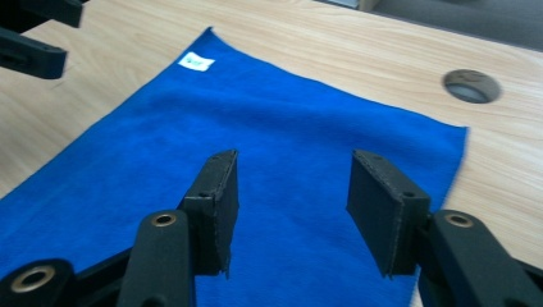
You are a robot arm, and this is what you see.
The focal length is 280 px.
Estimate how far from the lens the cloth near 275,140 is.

roughly 0.238 meters

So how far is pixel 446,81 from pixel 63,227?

roughly 0.357 meters

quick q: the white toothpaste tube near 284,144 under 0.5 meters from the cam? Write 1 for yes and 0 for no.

I can't answer that: there isn't a white toothpaste tube in the photo.

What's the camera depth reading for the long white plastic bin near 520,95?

I'd need a view that shows the long white plastic bin, and this one doesn't.

